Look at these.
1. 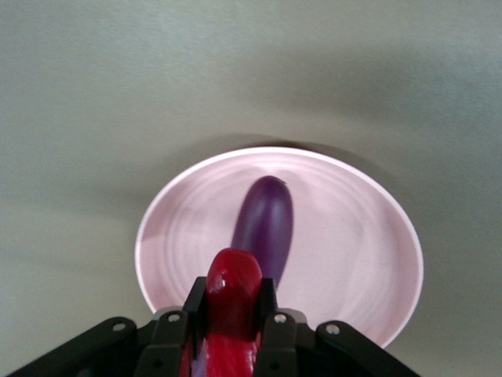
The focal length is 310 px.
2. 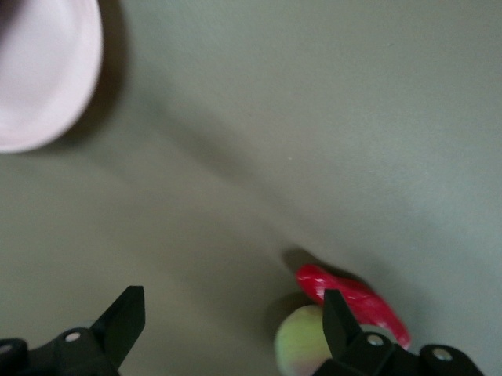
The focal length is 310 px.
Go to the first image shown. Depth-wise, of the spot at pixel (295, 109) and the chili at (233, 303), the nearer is the chili at (233, 303).
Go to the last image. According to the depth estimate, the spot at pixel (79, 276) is 31.6 cm from the camera.
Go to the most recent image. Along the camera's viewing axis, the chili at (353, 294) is 27.5 cm out.
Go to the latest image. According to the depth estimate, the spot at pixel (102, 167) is 27.8 cm from the camera.
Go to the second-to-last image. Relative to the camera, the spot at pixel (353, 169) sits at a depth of 17.2 cm.
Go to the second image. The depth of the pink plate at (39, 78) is 24.9 cm.
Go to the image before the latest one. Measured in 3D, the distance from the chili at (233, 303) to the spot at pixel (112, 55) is 16.4 cm.
